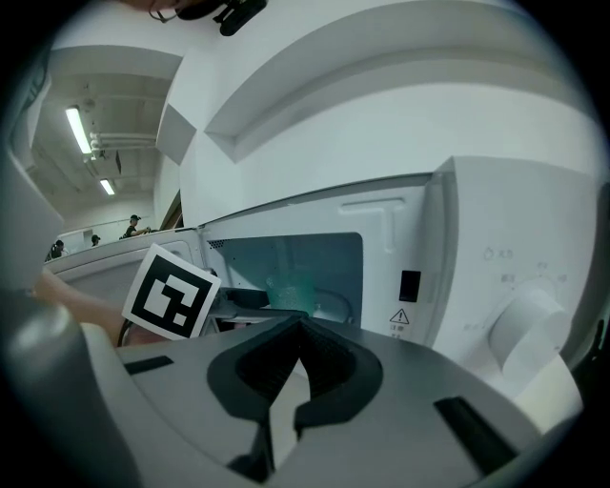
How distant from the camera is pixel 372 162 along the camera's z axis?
1.036 feet

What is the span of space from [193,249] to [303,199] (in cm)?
26.0

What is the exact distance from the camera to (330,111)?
0.34 metres

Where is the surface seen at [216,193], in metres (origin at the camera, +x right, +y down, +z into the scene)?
(-0.395, -0.229, 0.568)

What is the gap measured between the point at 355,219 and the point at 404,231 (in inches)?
1.25

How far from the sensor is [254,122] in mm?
505

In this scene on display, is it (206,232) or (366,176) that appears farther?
(366,176)

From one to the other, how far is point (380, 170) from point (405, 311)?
344mm

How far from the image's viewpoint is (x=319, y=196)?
0.10 meters

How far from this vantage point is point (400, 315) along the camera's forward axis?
3.28 inches

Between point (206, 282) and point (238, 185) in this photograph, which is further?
point (238, 185)

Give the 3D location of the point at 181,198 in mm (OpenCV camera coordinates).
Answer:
(-753, -276, 699)

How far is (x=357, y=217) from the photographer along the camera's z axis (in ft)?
0.30

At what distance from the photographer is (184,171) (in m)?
0.61

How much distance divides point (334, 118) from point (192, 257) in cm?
50.8

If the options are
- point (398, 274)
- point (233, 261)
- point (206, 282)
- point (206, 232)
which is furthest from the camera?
point (233, 261)

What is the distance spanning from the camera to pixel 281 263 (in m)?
0.46

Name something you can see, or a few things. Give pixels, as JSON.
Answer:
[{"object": "round dial", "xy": [530, 320]}, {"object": "cup", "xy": [291, 286]}]
